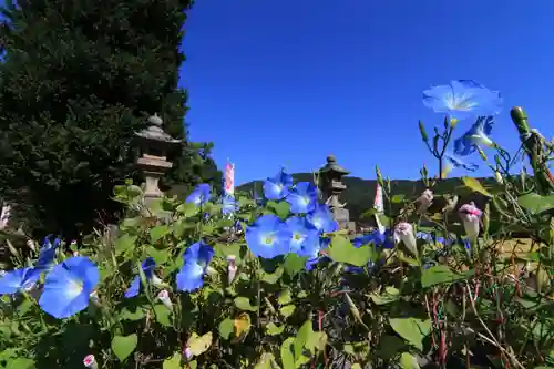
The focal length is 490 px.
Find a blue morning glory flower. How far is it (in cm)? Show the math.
Pixel: (462, 99)
Edges: (423, 96), (501, 102)
Size in pixels = √((501 − 423)² + (102 − 96)²) = 78 px
Real size ≈ 8.5 cm
Distance = focal length × real size ÷ size in pixels = 490 × 8.5 ÷ 78 = 53.4 cm
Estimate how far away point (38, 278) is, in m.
0.629
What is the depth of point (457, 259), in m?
0.525
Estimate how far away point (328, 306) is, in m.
0.553
